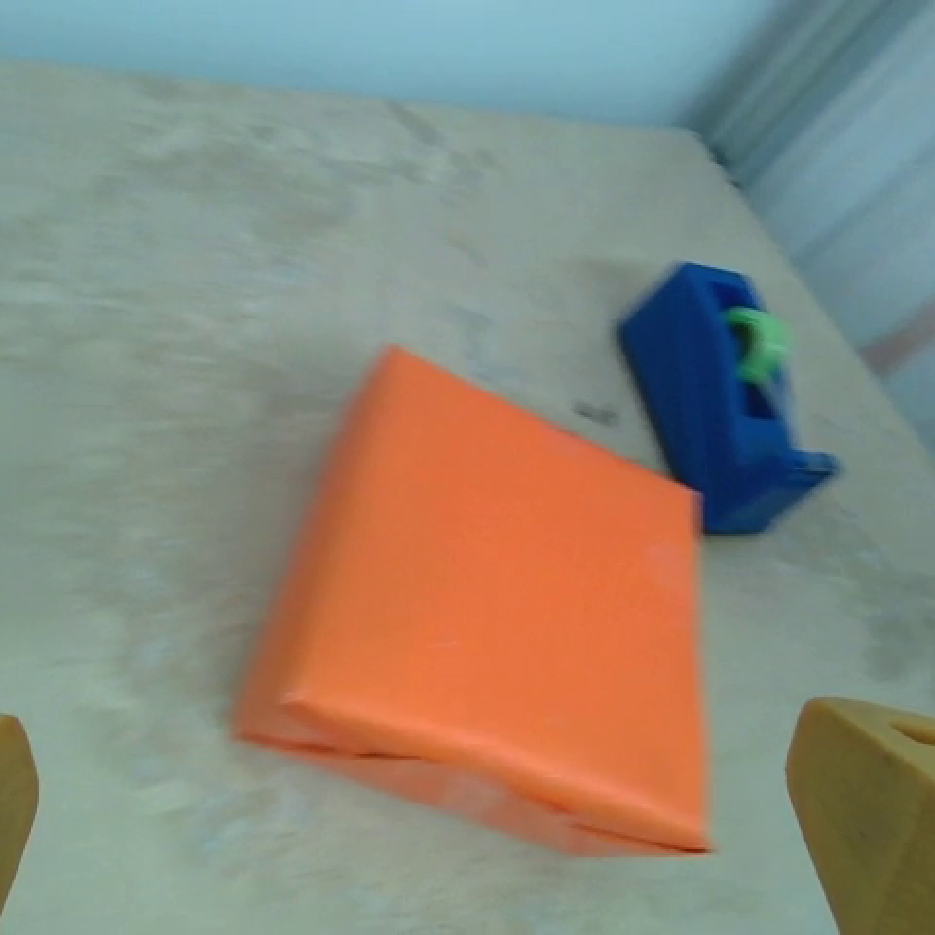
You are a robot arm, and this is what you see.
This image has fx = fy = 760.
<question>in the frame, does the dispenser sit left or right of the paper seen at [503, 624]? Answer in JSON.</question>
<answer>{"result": "right"}</answer>
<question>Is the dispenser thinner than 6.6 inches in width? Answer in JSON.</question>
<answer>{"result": true}</answer>
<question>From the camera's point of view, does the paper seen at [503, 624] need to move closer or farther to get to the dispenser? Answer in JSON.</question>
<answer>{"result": "farther"}</answer>
